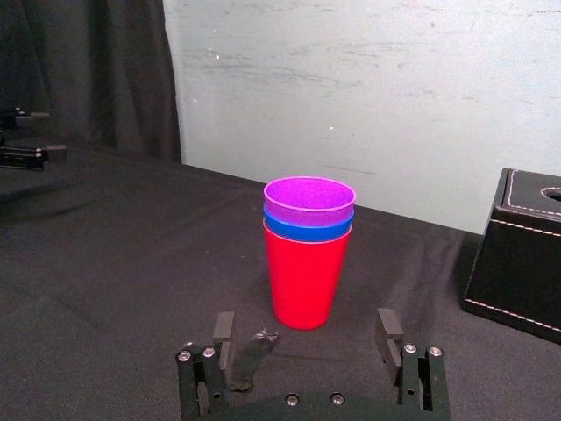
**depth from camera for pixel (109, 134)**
35.0 in

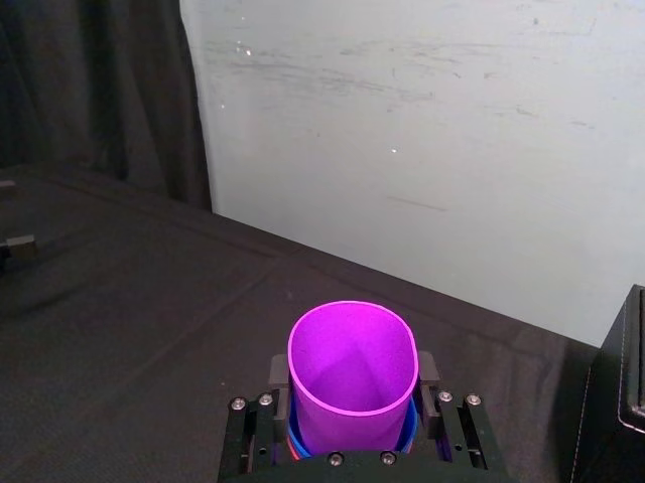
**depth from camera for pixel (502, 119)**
22.8 in

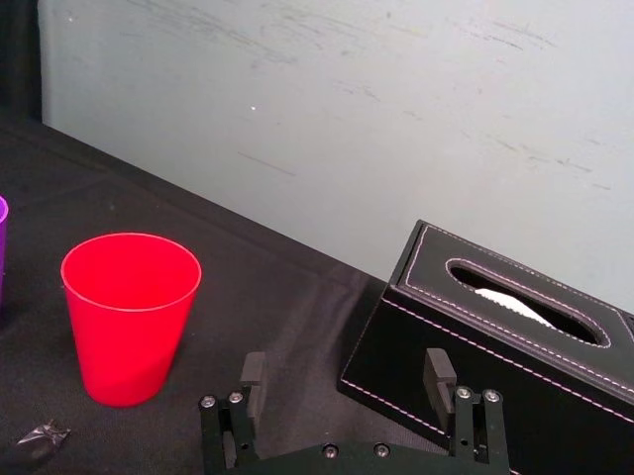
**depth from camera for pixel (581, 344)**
9.4 in

